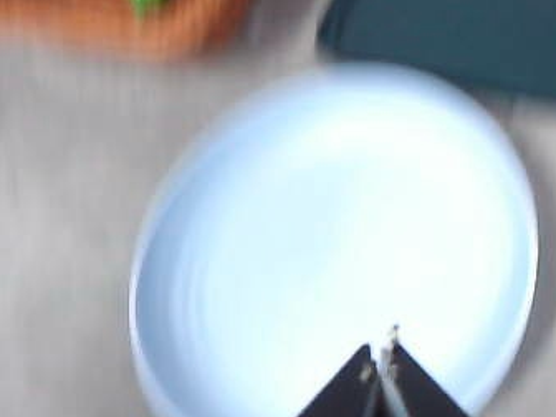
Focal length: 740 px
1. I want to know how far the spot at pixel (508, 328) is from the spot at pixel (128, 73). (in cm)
28.8 centimeters
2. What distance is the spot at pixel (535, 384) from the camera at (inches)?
11.9 inches
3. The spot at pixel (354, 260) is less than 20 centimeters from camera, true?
nope
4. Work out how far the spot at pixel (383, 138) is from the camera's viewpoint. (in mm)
382 millimeters
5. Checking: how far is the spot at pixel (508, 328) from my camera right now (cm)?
31.5 centimeters
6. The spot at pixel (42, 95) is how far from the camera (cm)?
50.6 centimeters
